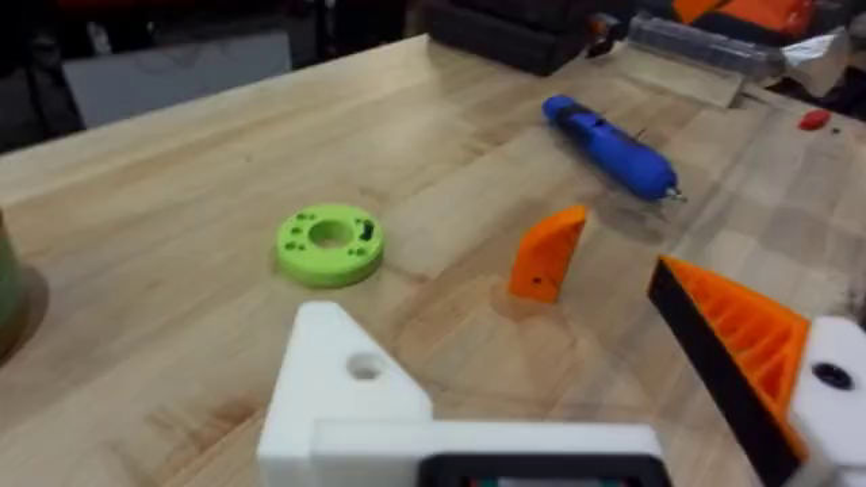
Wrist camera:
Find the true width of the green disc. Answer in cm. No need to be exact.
9

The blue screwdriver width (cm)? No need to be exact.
4

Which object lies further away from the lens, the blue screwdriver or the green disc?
blue screwdriver

